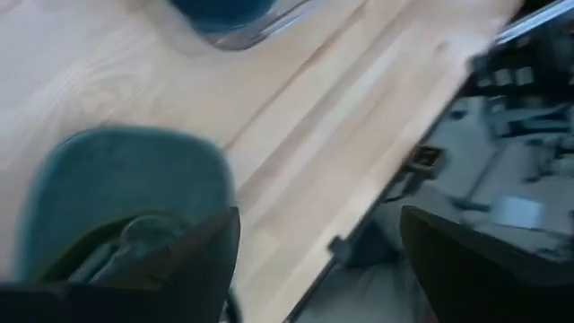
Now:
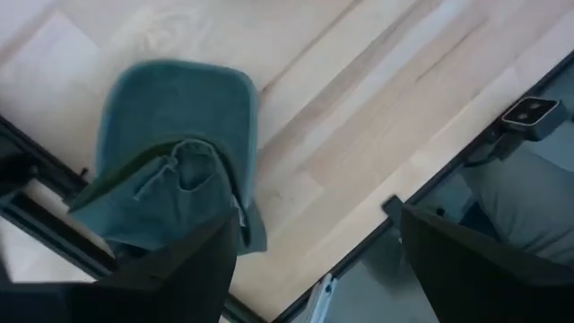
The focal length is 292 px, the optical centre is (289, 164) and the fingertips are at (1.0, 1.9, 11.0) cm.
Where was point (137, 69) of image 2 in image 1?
[75, 143]
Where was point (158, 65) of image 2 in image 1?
[103, 135]
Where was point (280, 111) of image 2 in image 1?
[238, 172]
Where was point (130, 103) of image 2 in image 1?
[67, 182]
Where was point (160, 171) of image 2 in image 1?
[110, 261]
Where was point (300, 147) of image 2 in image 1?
[256, 207]
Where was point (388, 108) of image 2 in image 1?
[329, 161]
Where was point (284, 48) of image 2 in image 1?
[240, 109]
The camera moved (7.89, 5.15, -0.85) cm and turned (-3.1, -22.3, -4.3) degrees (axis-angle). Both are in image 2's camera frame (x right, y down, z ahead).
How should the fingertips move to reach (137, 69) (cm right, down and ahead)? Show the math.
Match in image 1: (75, 143)
Lens distortion: small
Without the rotation = (75, 143) rotated by (3.1, 22.3, 4.3) degrees = (218, 122)
Disparity in x = 218 - 137 = 81 px
Pixels from centre = 218 - 289 = -71 px
Depth = (focal length * move right - pixels from centre * move ahead) / disparity = (292 * 7.89 - (-71) * (-0.85)) / 81 = (2303.88 - 60.35) / 81 = 2243.53 / 81 = 27.7 cm
Right of the camera ~ -14.6 cm
Down from the camera ~ -9.1 cm
Offset = (right, down, depth) - fingertips = (-14.6, -9.1, 27.7) - (1.0, 1.9, 11.0) = (-15.6, -11.0, 16.7) cm
Between the fingers? no
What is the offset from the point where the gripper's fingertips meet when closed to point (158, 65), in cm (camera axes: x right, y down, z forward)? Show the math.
Match in image 1: (103, 135)
Lens distortion: small
Without the rotation = (103, 135) rotated by (3.1, 22.3, 4.3) degrees = (238, 116)
Disparity in x = 238 - 158 = 80 px
Pixels from centre = 238 - 289 = -51 px
Depth = (focal length * move right - pixels from centre * move ahead) / disparity = (292 * 7.89 - (-51) * (-0.85)) / 80 = (2303.88 - 43.35) / 80 = 2260.53 / 80 = 28.3 cm
Right of the camera ~ -12.8 cm
Down from the camera ~ -9.6 cm
Offset = (right, down, depth) - fingertips = (-12.8, -9.6, 28.3) - (1.0, 1.9, 11.0) = (-13.8, -11.5, 17.3) cm
Between the fingers? no
